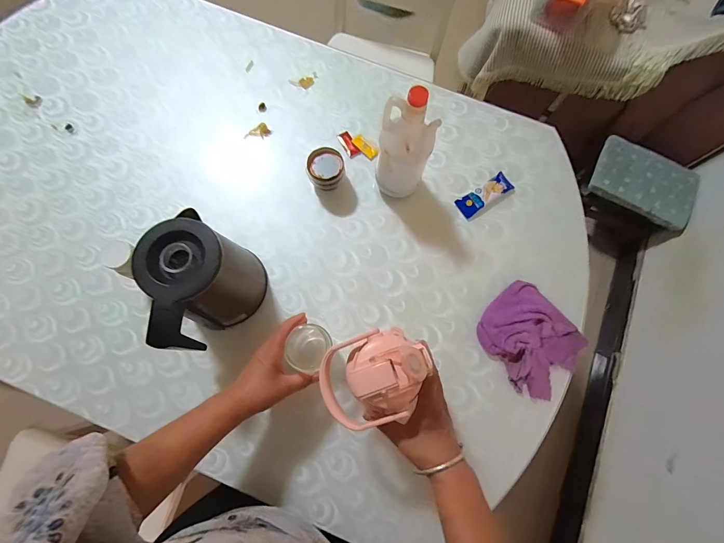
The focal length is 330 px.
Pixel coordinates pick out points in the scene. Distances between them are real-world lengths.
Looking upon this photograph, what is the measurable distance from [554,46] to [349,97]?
0.87 m

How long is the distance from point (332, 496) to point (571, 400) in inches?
46.41

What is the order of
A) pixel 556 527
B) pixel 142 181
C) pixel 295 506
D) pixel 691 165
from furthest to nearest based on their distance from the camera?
pixel 691 165
pixel 556 527
pixel 142 181
pixel 295 506

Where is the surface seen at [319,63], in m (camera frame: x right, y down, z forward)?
(-0.094, -0.455, 0.717)

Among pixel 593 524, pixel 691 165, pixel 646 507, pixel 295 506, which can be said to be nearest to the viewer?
pixel 295 506

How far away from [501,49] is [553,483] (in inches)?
62.04

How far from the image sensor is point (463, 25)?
1505 mm

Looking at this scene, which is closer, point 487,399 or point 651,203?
point 487,399

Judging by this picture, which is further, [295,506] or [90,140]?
[90,140]

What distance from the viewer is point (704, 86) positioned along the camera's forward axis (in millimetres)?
1049

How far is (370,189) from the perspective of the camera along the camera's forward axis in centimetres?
64.6

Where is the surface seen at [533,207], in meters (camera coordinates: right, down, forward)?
(0.338, -0.126, 0.647)

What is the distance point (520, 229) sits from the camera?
62.7cm

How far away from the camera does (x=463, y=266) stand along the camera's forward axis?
611 millimetres

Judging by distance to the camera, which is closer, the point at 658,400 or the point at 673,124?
the point at 658,400

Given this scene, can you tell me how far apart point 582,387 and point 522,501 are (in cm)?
50.3

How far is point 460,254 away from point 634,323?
1.02 metres

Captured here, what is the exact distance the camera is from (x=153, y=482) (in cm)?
35.4

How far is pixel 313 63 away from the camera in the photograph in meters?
0.72

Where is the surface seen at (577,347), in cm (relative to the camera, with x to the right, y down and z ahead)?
(37.0, 13.0, 56.4)

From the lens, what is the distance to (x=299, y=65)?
0.71m

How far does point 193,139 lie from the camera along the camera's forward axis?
67.0cm

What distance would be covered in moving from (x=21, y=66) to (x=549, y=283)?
45.41 inches
